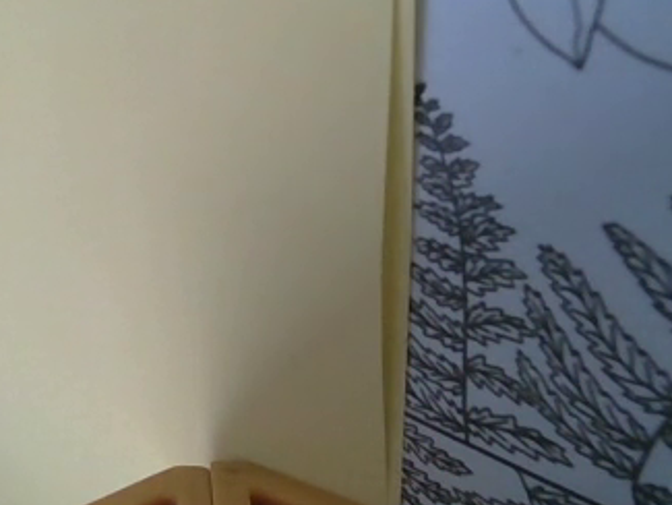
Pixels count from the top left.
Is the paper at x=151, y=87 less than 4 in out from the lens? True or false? true
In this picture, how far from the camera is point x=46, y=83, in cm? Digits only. 9
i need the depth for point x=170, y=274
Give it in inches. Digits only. 3
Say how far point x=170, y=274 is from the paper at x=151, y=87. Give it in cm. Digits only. 2
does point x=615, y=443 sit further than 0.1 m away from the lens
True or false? false
